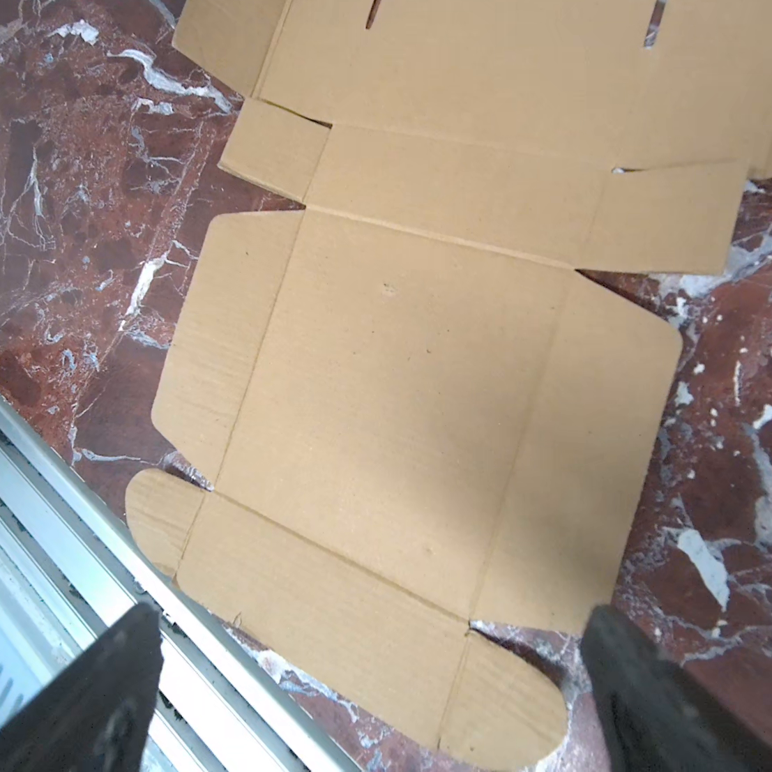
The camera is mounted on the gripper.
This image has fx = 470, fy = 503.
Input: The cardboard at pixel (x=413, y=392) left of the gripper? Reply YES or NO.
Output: NO.
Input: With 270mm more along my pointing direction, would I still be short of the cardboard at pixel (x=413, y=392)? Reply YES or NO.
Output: NO.
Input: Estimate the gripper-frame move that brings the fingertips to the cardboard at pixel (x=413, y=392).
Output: Right 25mm; down 30mm; forward 134mm.
